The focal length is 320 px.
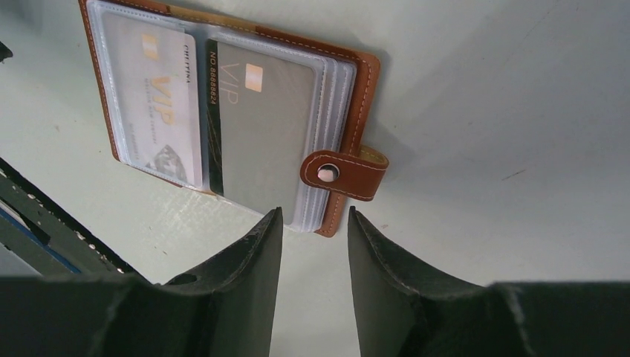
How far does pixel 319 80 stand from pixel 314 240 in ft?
0.338

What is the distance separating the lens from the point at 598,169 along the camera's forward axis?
12.8 centimetres

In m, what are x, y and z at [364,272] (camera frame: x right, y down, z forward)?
(0.014, 0.028, 0.096)

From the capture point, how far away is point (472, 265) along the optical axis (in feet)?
0.558

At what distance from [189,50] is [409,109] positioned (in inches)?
4.09

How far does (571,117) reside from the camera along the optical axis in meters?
0.122

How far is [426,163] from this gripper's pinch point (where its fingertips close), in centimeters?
5.8

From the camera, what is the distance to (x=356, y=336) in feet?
0.763

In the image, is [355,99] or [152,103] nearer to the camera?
[355,99]

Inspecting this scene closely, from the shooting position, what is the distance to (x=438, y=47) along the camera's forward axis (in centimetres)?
12.5

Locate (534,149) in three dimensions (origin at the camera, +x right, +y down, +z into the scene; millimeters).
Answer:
(90, -12, 132)

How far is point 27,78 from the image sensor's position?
210 millimetres

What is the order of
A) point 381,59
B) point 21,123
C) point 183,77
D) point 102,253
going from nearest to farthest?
1. point 381,59
2. point 183,77
3. point 21,123
4. point 102,253

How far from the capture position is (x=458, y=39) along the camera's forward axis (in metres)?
0.122

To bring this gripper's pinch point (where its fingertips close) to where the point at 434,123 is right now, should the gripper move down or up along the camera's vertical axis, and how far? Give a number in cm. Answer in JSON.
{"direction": "up", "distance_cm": 4.1}

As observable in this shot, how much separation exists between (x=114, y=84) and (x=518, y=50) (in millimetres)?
194

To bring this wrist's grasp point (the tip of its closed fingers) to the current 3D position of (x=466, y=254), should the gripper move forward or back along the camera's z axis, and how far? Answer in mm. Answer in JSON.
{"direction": "forward", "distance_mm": 18}

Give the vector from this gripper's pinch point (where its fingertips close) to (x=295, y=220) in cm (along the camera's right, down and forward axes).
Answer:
(-1.1, 0.6, 2.4)

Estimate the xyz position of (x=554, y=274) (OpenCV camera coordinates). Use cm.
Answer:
(11.7, 4.8, 15.7)

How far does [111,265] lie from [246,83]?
255 millimetres

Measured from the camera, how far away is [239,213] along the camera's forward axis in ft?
0.684

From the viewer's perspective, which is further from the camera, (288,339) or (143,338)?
(288,339)

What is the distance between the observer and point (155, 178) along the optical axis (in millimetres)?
218

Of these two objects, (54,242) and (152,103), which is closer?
(152,103)

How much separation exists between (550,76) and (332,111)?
3.27 inches

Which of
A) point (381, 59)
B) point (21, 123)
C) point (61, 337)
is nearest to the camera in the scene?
point (61, 337)

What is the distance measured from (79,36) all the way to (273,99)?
130mm
